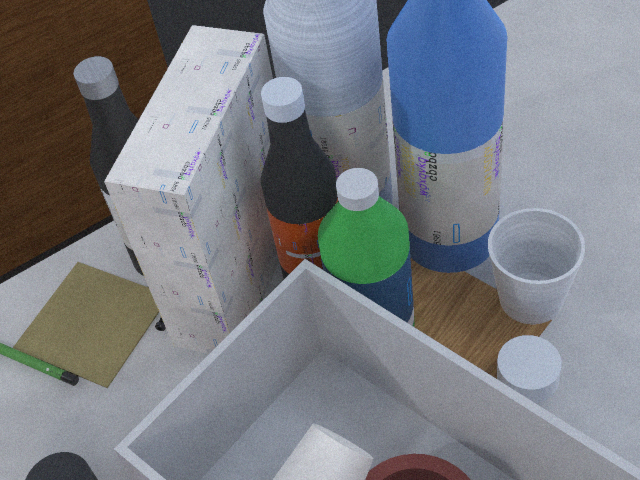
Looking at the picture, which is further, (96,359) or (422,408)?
(96,359)

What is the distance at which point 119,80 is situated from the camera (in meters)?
2.014

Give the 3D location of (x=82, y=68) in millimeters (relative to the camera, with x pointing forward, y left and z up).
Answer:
(764, 181, 131)

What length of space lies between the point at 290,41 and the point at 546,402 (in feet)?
1.146

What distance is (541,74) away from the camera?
3.391 feet

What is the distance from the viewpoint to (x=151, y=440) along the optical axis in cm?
70.6

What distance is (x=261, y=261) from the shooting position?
872 millimetres

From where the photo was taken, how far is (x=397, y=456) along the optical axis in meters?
0.760

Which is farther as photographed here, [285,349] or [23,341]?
[23,341]

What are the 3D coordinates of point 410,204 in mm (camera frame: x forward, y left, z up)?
(843, -76, 30)

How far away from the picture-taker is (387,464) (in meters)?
0.757

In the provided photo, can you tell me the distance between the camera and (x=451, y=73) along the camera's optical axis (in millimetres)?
708

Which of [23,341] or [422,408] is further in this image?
[23,341]

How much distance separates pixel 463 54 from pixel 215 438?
0.346 m

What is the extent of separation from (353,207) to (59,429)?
32.5 cm

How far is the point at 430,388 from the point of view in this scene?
75.5 centimetres

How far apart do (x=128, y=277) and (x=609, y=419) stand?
0.442 m
